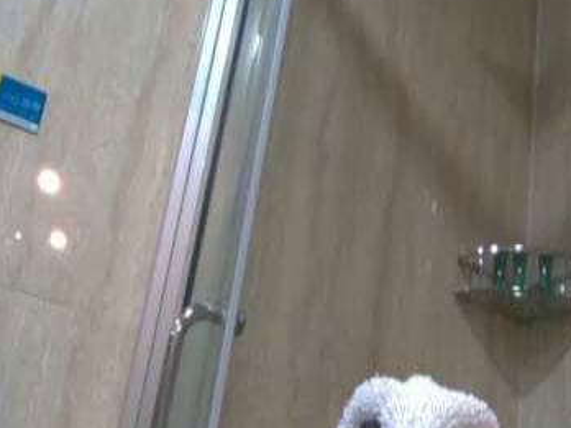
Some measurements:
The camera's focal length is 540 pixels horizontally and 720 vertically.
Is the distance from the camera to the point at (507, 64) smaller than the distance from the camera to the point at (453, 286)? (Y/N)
N
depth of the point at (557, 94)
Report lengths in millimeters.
The point at (557, 94) sits about 1274 mm away.
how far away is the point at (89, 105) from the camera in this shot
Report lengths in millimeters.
Maybe 1022 mm.
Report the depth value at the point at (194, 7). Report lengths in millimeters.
Roughly 1114 mm from the viewpoint.
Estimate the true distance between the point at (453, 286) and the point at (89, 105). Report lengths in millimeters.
My estimate is 782 mm.
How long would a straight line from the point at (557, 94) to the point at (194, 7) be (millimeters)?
Approximately 871 mm.
